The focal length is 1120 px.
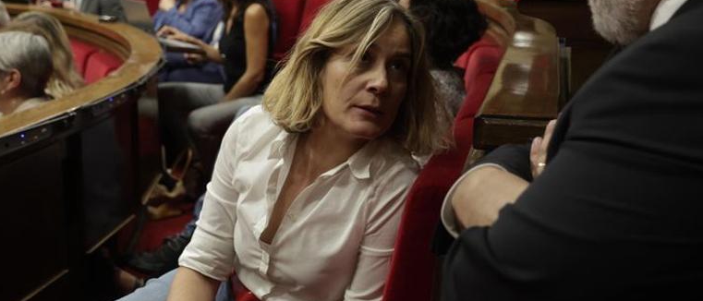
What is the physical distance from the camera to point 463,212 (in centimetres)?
74

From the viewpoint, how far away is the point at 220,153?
1311 mm

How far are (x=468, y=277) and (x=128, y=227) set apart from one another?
6.89ft

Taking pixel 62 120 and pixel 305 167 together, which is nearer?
pixel 305 167

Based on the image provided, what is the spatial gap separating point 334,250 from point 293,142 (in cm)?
15

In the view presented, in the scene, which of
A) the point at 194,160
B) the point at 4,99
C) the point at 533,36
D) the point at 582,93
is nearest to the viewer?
the point at 582,93

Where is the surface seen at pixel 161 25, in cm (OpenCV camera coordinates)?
(-70, -46, 419)

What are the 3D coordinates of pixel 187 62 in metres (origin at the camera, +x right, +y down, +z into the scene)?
(-0.55, -0.30, 3.81)

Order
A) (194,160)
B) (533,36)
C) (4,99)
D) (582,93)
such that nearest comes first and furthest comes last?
(582,93) < (533,36) < (4,99) < (194,160)

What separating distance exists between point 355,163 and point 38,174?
3.22ft

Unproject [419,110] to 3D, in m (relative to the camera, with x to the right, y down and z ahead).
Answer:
(0.08, -0.04, 1.24)

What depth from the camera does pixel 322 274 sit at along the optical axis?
1209 millimetres

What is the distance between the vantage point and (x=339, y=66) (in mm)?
1251

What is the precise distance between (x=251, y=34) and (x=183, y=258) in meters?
2.13

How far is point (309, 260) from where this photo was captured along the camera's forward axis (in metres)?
1.21

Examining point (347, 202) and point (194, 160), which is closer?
point (347, 202)

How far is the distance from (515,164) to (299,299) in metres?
0.48

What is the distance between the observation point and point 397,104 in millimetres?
1247

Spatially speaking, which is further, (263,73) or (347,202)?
(263,73)

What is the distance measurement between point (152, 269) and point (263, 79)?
1.15m

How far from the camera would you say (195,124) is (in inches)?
125

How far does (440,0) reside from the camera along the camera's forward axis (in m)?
1.97

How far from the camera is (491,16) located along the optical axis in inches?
103
